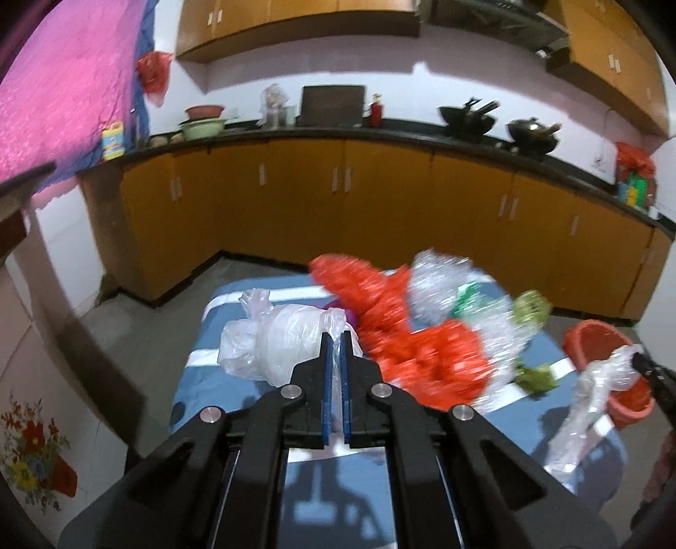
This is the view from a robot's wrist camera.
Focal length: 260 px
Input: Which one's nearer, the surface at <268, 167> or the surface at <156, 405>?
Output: the surface at <156, 405>
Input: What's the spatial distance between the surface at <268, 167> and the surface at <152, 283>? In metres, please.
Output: 0.825m
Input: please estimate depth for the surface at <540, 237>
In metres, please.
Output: 0.962m
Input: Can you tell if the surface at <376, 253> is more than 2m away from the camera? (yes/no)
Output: no
